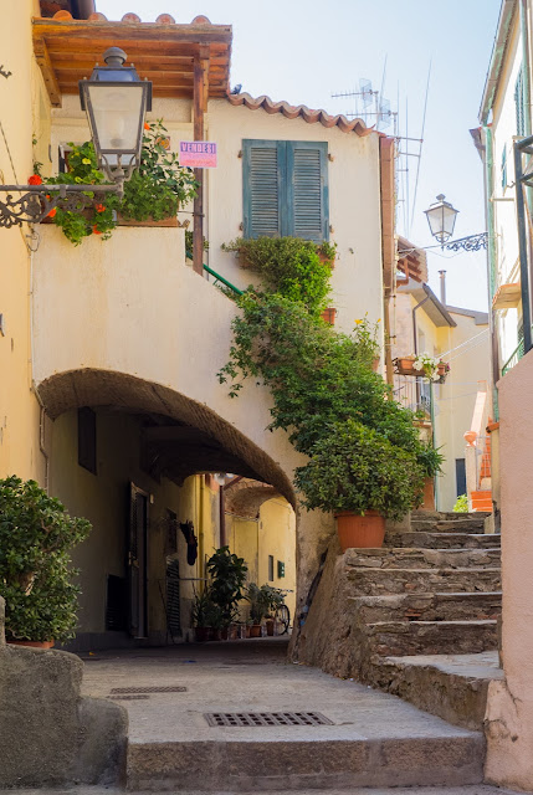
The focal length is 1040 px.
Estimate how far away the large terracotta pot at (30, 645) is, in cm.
677.0
